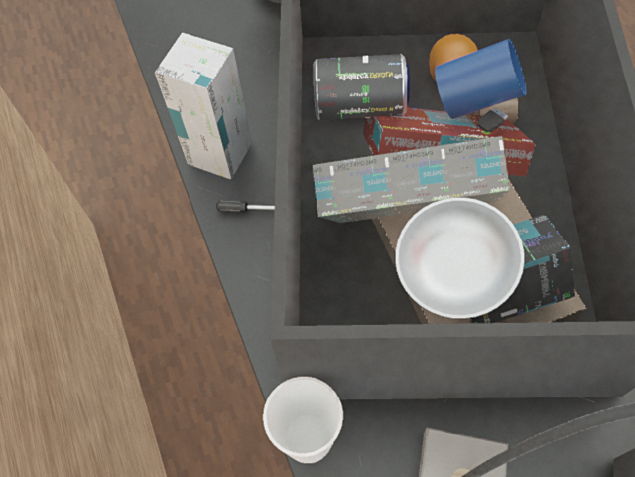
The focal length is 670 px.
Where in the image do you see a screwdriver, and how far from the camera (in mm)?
(238, 206), 923 mm

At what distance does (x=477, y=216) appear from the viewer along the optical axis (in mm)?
725

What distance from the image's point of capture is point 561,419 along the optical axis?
0.789 metres

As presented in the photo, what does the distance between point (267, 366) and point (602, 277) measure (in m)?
0.426

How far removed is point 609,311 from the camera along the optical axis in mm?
800

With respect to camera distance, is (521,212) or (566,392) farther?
(521,212)

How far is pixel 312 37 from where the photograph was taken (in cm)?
108.2

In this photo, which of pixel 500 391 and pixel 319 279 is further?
pixel 319 279

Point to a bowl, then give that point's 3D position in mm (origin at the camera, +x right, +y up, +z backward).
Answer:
(459, 257), at (154, -21, -726)

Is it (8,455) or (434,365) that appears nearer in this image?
(434,365)

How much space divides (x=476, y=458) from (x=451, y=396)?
81mm

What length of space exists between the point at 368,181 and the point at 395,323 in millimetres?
207

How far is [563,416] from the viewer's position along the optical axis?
790 mm

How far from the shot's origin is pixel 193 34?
1098 mm

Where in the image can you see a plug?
(491, 120)

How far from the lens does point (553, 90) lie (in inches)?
39.05

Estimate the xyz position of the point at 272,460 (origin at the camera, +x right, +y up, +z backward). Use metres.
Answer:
(-0.112, -0.550, -1.661)

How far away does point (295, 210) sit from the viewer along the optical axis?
32.22 inches

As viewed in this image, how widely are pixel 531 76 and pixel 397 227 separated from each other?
36.0 centimetres

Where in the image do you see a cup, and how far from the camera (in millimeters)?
(303, 418), 796 millimeters

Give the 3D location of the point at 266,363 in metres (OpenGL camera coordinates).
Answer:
(-0.064, -0.155, -0.833)
